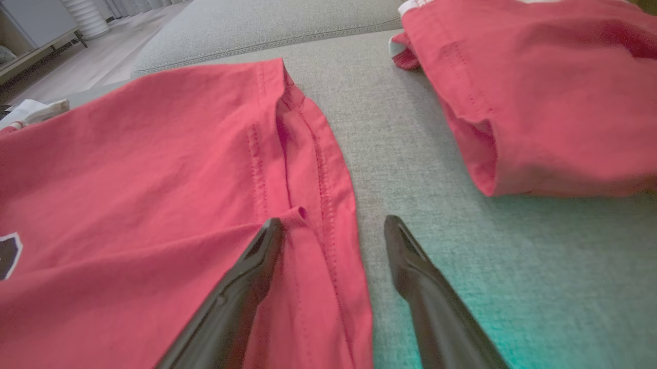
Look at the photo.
Measured from the camera, the red hem @ column 318, row 153 is 127 millimeters away.
Measured point to point, the red hem @ column 318, row 153 and the spot at column 418, row 46 are 75 millimeters apart.
In the real scene, the spot at column 119, row 210 and the spot at column 446, row 305 are separated by 144 millimeters, point to point.
In camera coordinates, the spot at column 119, row 210 has a depth of 119 millimeters.
